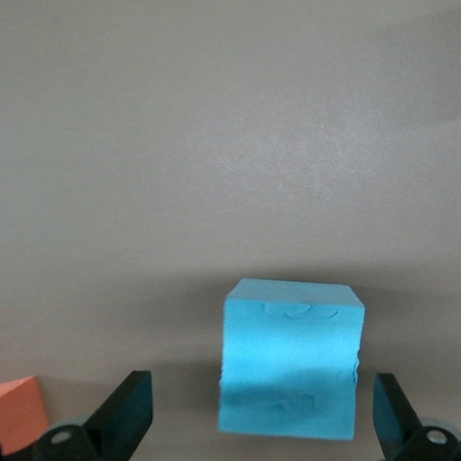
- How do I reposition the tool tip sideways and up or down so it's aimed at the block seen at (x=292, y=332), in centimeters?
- 1.2 cm right, 2.1 cm up
